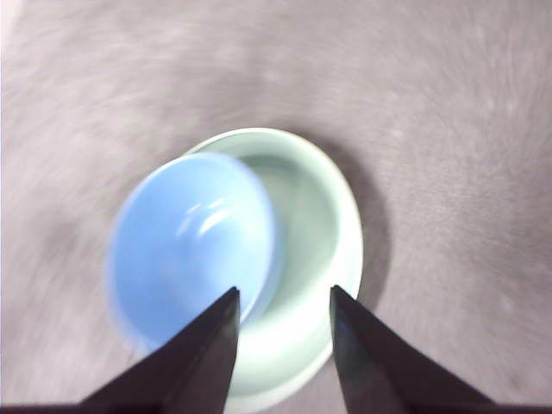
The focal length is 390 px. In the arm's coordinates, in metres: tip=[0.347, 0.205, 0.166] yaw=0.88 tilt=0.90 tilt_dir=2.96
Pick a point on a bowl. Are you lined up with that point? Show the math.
Bowl: pixel (193, 245)
Spot straight below the gripper: (403, 330)
Offset right in the image ~ -0.151 m
Offset up in the image ~ 0.066 m
Image right, in the arm's axes = (cos(yaw), sin(yaw)) = (cos(0.88), sin(0.88)) = (0.637, 0.771)
Image up, in the arm's axes = (-sin(yaw), cos(yaw)) = (-0.771, 0.637)
Move = offset right * image right + offset up * image up = -0.151 * (0.637, 0.771) + 0.066 * (-0.771, 0.637) = (-0.147, -0.074) m
Goal = tip + move = (0.347, 0.205) + (-0.147, -0.074) = (0.200, 0.131) m
Length of the move = sqrt((-0.147)**2 + (-0.074)**2) = 0.165 m
Lined up (within 0.02 m)? 0.165 >= 0.02, so no
